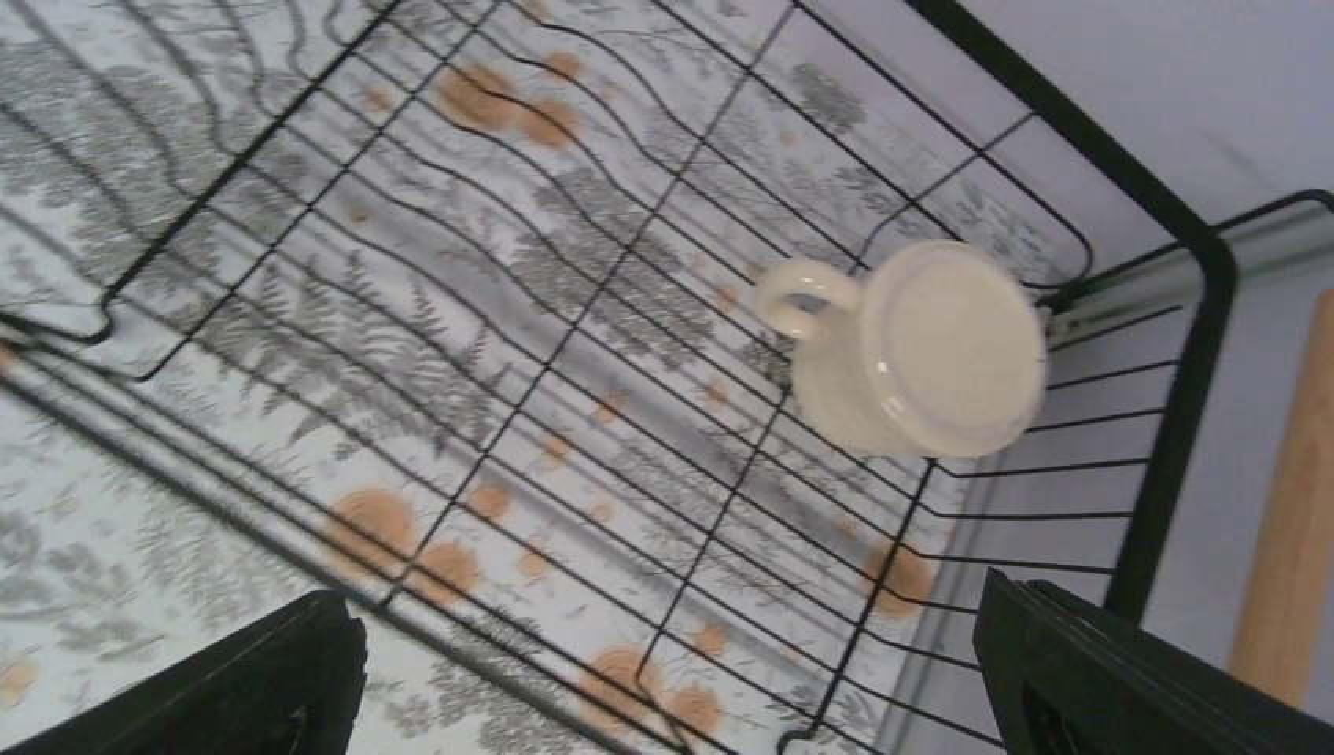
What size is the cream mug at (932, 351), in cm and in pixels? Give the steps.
Physical size ≈ 12.2 cm
Opposite edges: (791, 371), (1044, 336)
Apparent size = √((1044 - 791)² + (371 - 336)²) = 255 px
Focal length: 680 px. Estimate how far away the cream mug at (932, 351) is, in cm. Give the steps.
Distance = focal length · physical size / apparent size = 680 · 12.2 / 255 = 32.5 cm
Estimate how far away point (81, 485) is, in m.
0.29
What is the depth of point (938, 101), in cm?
42.9
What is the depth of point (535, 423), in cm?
35.2
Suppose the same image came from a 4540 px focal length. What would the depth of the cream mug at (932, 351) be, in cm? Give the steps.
Distance = focal length · physical size / apparent size = 4540 · 12.2 / 255 = 217.2 cm
